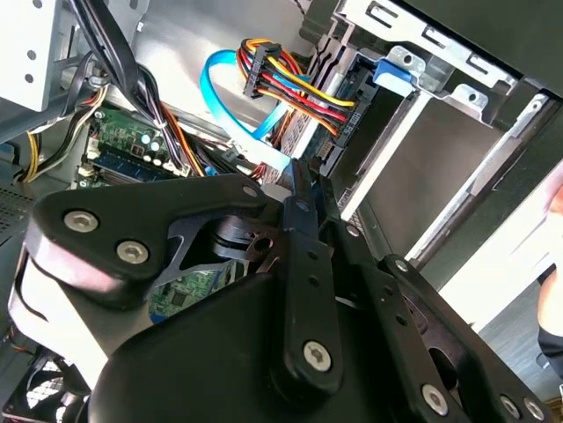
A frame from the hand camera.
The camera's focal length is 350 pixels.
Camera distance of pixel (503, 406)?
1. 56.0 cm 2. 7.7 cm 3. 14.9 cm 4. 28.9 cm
2
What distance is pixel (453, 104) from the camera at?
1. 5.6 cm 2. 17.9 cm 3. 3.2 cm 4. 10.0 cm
2
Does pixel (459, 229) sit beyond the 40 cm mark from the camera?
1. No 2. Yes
1
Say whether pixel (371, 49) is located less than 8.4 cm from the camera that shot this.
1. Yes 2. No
2
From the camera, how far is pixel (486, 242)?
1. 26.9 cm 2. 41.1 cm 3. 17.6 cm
3
